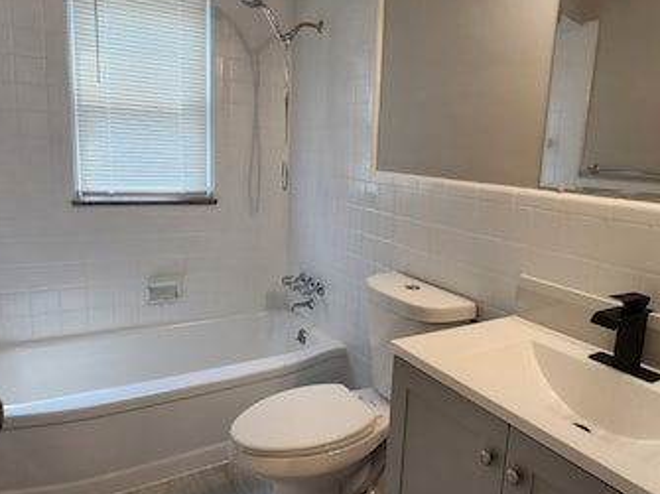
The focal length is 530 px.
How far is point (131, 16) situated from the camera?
103 inches

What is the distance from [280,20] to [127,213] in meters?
1.28

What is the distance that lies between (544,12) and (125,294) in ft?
7.62

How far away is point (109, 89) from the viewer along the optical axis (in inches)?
104

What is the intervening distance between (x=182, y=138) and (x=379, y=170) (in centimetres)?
116

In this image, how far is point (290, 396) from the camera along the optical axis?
1856 millimetres

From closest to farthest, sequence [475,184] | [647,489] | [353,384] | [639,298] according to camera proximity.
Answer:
1. [647,489]
2. [639,298]
3. [475,184]
4. [353,384]

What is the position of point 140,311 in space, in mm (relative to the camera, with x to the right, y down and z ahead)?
(-974, 347, 2891)

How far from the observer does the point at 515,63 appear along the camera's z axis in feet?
5.22

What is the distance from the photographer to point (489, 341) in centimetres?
137

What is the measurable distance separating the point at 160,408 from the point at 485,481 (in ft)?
4.66

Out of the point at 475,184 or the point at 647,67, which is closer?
the point at 647,67

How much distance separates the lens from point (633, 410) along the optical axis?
1144 millimetres

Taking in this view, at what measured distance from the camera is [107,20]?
258cm

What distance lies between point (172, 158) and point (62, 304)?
890 mm

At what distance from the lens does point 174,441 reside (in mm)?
2157

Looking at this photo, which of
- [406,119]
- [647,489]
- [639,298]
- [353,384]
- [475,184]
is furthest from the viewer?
[353,384]

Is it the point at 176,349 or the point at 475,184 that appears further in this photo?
the point at 176,349

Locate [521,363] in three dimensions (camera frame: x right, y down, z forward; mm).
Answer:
(508, 307, 1345)

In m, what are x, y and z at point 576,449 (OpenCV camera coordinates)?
(0.43, 0.35, 0.88)

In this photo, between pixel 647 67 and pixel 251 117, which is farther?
pixel 251 117

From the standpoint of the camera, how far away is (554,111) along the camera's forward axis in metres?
1.47

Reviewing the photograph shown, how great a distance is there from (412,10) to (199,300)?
1874 millimetres
